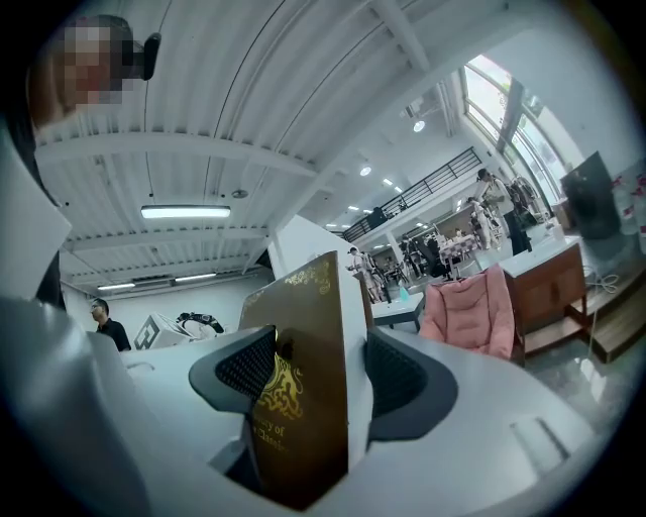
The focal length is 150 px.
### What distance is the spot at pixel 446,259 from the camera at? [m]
2.04 m

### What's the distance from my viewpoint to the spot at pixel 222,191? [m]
1.89 m

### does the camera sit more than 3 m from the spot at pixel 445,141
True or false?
true

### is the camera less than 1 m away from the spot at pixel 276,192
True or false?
false

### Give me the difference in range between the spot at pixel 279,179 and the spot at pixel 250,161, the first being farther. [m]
0.68 m

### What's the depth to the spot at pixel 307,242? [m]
4.57 m

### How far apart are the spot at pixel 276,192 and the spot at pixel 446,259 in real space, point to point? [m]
3.01 m

